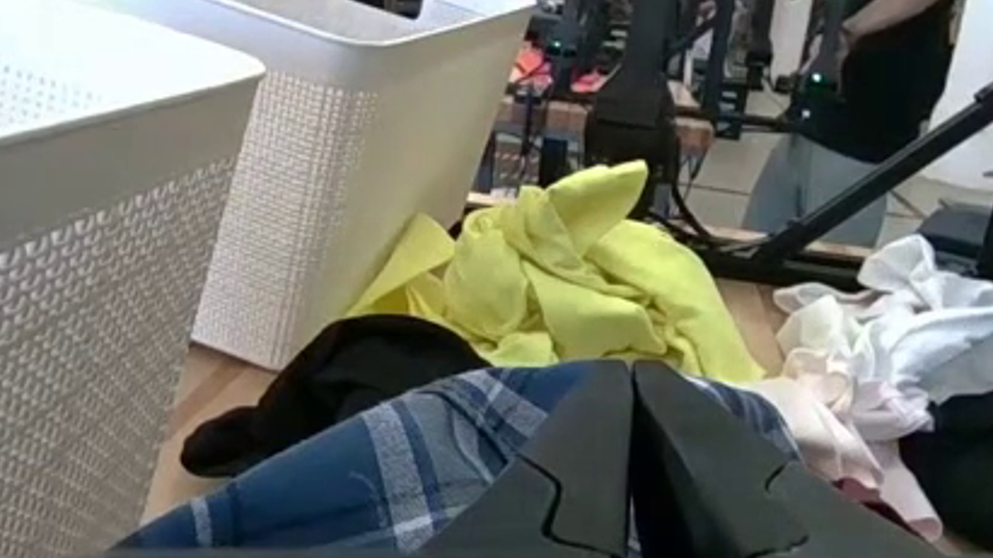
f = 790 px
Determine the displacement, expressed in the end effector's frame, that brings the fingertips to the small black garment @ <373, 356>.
Left: 10.2 centimeters, then down: 11.4 centimeters, then forward: 24.0 centimeters
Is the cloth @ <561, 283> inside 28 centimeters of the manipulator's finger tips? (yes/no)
No
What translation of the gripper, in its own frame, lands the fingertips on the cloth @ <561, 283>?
Left: 1.2 centimeters, then down: 11.8 centimeters, then forward: 34.5 centimeters
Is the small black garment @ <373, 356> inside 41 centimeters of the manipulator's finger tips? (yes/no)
Yes
